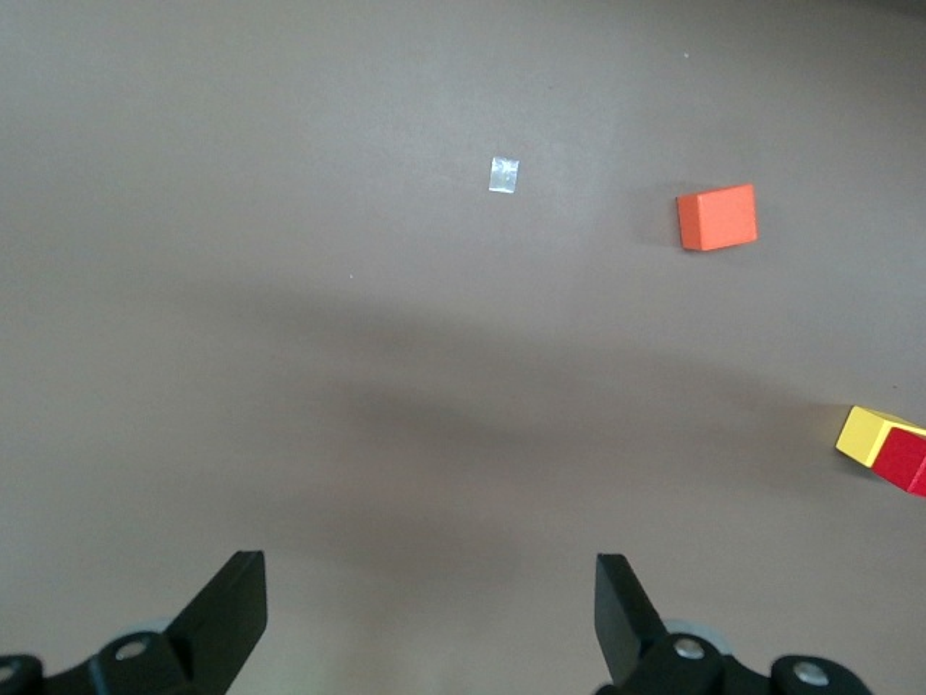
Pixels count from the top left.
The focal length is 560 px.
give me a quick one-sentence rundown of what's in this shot A gripper's two black fingers reach in at the bottom over a plain grey surface with a few colored blocks and a small shiny silvery square on it.
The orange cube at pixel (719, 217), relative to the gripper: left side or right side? right
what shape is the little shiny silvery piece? It's a small flat piece, roughly square.
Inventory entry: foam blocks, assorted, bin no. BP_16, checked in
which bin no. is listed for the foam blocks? BP_16
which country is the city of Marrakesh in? Morocco
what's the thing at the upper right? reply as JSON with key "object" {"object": "orange block"}
